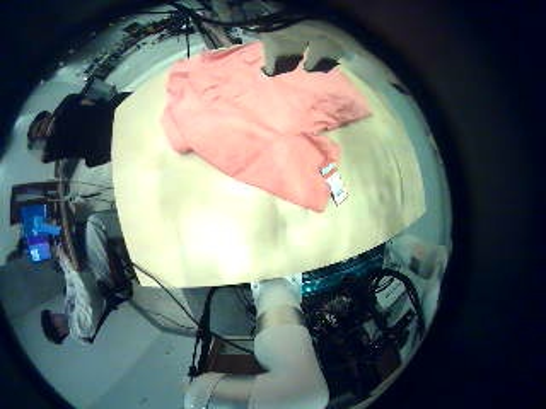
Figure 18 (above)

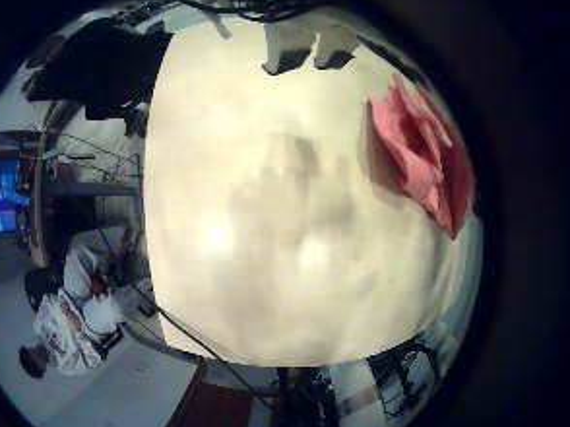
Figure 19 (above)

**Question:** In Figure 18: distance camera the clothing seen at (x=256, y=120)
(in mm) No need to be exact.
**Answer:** about 210 mm

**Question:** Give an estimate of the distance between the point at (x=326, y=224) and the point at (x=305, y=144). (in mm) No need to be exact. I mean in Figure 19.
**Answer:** about 102 mm

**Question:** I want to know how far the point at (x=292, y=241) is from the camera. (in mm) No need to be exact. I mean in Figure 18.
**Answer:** about 248 mm

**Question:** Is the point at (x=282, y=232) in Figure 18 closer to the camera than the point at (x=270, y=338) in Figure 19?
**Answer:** no

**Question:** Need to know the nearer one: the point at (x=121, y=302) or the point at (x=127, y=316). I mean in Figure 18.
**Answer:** the point at (x=121, y=302)

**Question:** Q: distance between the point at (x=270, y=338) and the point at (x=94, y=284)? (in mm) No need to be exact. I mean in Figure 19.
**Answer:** about 956 mm

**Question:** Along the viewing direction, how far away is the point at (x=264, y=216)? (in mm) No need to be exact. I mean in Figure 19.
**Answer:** about 181 mm

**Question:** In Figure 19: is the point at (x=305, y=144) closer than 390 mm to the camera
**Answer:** yes

